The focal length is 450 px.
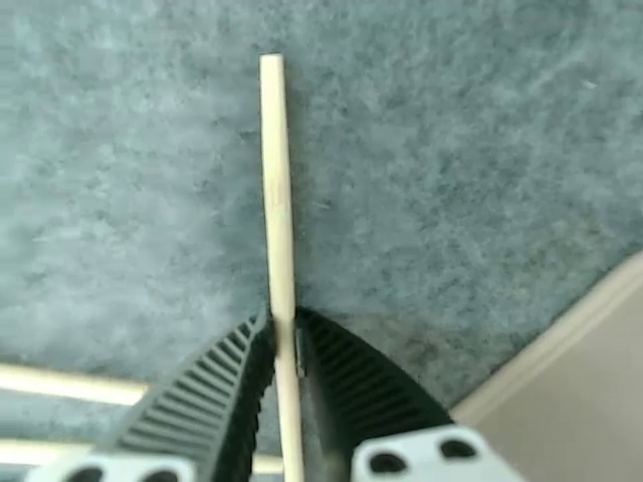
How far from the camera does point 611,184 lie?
0.369 feet

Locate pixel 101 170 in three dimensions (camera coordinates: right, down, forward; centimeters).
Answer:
(-5.0, -1.6, 10.4)

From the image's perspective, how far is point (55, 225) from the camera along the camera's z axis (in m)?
0.110

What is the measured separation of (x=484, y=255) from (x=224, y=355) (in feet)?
0.229

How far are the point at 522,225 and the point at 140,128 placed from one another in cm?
9.5

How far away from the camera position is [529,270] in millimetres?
121

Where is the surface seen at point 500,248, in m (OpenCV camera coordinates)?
(0.047, 0.002, 0.118)

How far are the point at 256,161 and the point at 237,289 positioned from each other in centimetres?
3.5

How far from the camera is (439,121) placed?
0.103m

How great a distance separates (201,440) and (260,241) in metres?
0.050

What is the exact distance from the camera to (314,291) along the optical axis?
0.119 m

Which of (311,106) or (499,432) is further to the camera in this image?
(499,432)

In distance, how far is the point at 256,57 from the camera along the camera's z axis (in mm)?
97

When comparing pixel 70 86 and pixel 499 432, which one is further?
pixel 499 432

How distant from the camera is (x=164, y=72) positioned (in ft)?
0.320

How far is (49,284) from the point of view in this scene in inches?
4.59

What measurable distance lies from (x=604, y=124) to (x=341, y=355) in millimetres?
81

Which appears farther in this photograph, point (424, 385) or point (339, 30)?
point (424, 385)

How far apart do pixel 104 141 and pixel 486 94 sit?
8.6 centimetres

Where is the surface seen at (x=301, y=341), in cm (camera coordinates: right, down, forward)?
(-0.4, 2.5, 11.4)

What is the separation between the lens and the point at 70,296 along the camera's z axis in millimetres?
118
